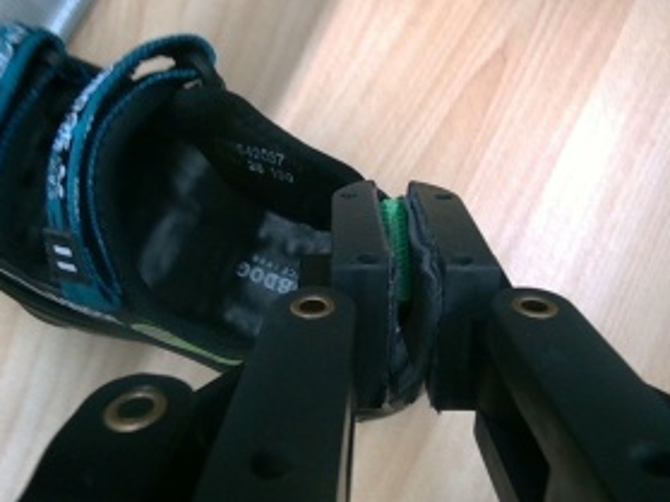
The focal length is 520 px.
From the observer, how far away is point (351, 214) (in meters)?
0.105

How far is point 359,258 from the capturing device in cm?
8.9

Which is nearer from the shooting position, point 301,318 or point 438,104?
point 301,318

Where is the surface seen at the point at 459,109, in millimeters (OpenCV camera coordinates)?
(49, -56, 202)

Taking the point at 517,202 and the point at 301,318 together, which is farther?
the point at 517,202

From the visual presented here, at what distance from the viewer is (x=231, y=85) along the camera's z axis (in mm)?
205

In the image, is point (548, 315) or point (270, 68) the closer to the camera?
point (548, 315)

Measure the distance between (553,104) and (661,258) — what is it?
0.073 m

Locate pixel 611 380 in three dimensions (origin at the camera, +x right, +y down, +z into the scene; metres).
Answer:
(0.033, 0.016, 0.062)

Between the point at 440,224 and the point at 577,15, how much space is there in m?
0.160

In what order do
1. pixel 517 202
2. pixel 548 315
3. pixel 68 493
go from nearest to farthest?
pixel 68 493 < pixel 548 315 < pixel 517 202

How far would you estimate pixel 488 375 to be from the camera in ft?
0.275

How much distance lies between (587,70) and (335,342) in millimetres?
187

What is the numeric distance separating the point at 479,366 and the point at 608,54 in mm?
176

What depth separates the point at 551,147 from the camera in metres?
0.200

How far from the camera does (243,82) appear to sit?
0.205 m

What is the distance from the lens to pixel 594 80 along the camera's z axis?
0.666ft

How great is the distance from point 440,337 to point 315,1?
168mm

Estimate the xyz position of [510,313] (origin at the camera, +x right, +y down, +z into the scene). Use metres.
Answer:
(0.026, 0.009, 0.077)

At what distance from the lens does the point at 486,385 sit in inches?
3.33

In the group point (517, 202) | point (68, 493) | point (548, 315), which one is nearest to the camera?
point (68, 493)

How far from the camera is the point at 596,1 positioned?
0.207 meters

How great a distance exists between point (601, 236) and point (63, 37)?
0.223 m
